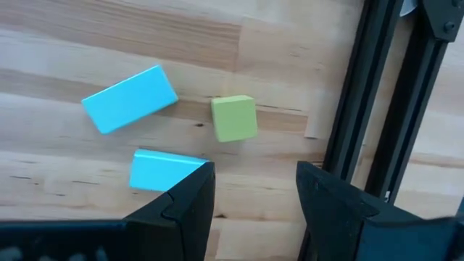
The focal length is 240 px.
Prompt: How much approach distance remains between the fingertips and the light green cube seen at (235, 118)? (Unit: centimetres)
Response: 7.1 centimetres

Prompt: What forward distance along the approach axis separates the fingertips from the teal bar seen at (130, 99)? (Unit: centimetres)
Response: 7.4 centimetres

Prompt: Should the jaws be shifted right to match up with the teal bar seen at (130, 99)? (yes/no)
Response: No

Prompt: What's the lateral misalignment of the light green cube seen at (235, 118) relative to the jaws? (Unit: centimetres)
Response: Left 1.2 centimetres

